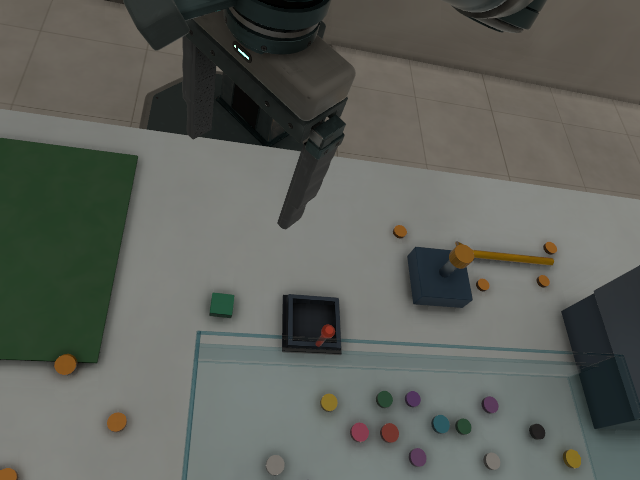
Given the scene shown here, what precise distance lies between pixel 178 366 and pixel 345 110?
1.627 m

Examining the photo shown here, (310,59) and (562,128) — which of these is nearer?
(310,59)

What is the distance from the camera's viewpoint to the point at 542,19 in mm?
2241

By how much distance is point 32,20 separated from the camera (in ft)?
6.412

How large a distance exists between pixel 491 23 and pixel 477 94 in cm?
207.6

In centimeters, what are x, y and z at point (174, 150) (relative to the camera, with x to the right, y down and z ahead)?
(-27.5, -16.9, 92.6)

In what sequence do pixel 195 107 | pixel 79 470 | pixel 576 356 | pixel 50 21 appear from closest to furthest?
1. pixel 195 107
2. pixel 79 470
3. pixel 576 356
4. pixel 50 21

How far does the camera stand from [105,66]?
1.932 m

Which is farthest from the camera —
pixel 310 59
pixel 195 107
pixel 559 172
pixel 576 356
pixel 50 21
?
pixel 559 172

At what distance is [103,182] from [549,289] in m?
0.870

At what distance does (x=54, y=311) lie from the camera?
72.5 cm

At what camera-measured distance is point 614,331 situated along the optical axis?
82.6cm

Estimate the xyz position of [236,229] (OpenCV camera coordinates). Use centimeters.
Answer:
(-14.9, -1.9, 87.7)

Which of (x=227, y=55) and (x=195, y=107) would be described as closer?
(x=227, y=55)

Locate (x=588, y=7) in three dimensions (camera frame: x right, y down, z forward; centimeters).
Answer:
(120.0, -103.9, 219.3)

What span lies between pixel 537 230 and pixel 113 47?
1777 mm

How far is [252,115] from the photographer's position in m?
1.564

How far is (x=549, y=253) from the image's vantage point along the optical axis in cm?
102.8

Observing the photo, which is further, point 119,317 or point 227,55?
point 119,317

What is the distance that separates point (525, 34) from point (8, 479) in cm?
251.4

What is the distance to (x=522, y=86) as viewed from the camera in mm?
2547

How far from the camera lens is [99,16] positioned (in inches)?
80.85

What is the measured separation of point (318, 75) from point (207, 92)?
0.547 feet
